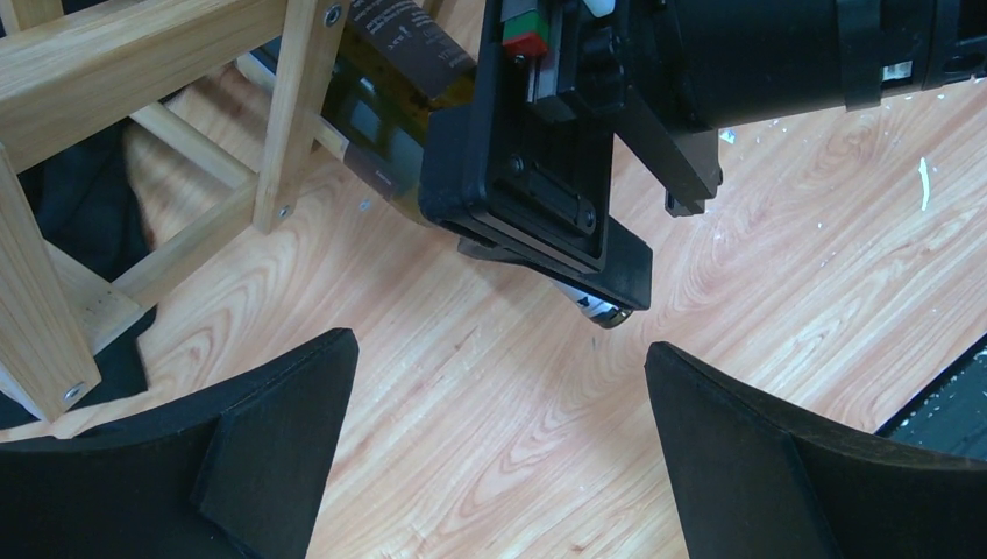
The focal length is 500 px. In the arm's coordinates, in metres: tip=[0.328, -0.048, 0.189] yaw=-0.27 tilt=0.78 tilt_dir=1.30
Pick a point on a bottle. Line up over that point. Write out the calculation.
Bottle: pixel (402, 70)
Going straight down, the gripper lands at: (501, 289)
Error right in the picture ≈ -0.040 m
Error up in the picture ≈ 0.097 m
Picture right, in the arm's axes = (cos(yaw), sin(yaw)) = (cos(-0.27), sin(-0.27)) = (0.964, -0.267)
Picture up, in the arm's axes = (-sin(yaw), cos(yaw)) = (0.267, 0.964)
Move = error right × picture right + error up × picture up = -0.040 × (0.964, -0.267) + 0.097 × (0.267, 0.964) = (-0.013, 0.104) m
Goal = tip + move = (0.328, -0.048) + (-0.013, 0.104) = (0.315, 0.056) m
Distance to move = √((-0.013)² + 0.104²) = 0.105 m
Lined up to begin with (within 0.02 m)? 0.105 ≥ 0.02, so no
